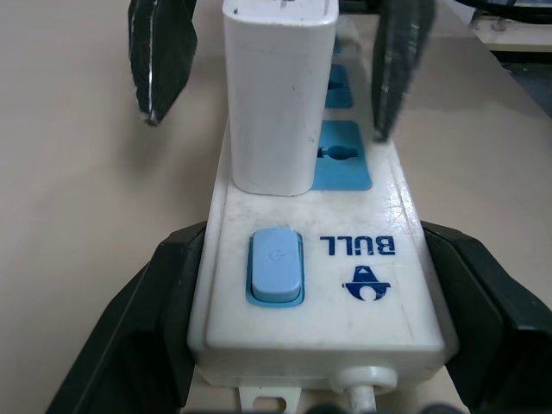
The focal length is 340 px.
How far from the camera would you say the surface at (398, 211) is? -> 91 mm
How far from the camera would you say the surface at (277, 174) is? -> 91 mm
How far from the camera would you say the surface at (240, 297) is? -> 74 mm
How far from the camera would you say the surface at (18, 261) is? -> 105 mm
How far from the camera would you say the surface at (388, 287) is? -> 76 mm
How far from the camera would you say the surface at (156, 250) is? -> 77 mm
